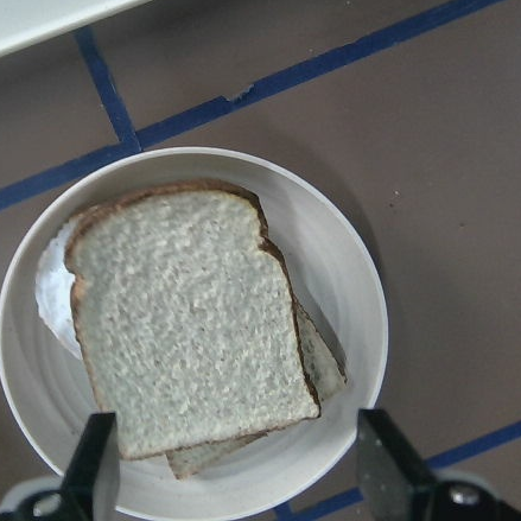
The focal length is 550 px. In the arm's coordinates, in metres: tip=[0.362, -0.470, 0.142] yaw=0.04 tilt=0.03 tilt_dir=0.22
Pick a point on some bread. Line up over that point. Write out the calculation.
Bread: at (183, 307)
Where the gripper would land: (213, 339)
Offset right in the picture ≈ -0.014 m
Offset up in the picture ≈ 0.015 m
Picture right, in the arm's axes = (cos(yaw), sin(yaw)) = (cos(0.04), sin(0.04)) = (0.999, 0.040)
Picture up, in the arm's axes = (-sin(yaw), cos(yaw)) = (-0.040, 0.999)
Move = offset right * picture right + offset up * picture up = -0.014 * (0.999, 0.040) + 0.015 * (-0.040, 0.999) = (-0.015, 0.014) m
New position = tip + move = (0.362, -0.470) + (-0.015, 0.014) = (0.347, -0.456) m
Distance to move = sqrt((-0.015)^2 + 0.014^2) = 0.021 m
Lined up before the move (within 0.02 m)? 0.021 >= 0.02, so no
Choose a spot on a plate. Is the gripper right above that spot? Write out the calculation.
Plate: at (332, 274)
Where the gripper would land: (213, 339)
Offset right in the picture ≈ 0.064 m
Offset up in the picture ≈ 0.022 m
Picture right, in the arm's axes = (cos(yaw), sin(yaw)) = (cos(0.04), sin(0.04)) = (0.999, 0.040)
Picture up, in the arm's axes = (-sin(yaw), cos(yaw)) = (-0.040, 0.999)
Move = offset right * picture right + offset up * picture up = 0.064 * (0.999, 0.040) + 0.022 * (-0.040, 0.999) = (0.063, 0.025) m
New position = tip + move = (0.362, -0.470) + (0.063, 0.025) = (0.425, -0.445) m
Distance to move = sqrt(0.063^2 + 0.025^2) = 0.068 m
Lined up (within 0.02 m)? 0.068 >= 0.02, so no
